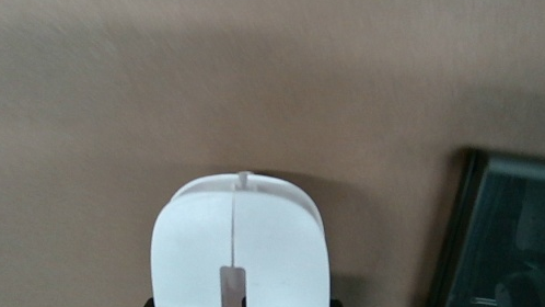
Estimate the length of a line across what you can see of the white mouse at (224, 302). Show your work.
Physical size ≈ 5.6 cm
Opposite edges: (154, 302), (328, 302)
Apparent size = 328 − 154 = 174 px
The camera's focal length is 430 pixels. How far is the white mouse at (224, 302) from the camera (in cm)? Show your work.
Distance from the camera = focal length × physical size ÷ apparent size = 430 × 5.6 ÷ 174 = 13.8 cm
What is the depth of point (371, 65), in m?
0.132
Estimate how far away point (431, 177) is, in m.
0.139
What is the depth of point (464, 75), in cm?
12.9
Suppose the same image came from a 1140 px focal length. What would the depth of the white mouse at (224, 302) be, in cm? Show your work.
Distance from the camera = focal length × physical size ÷ apparent size = 1140 × 5.6 ÷ 174 = 36.7 cm
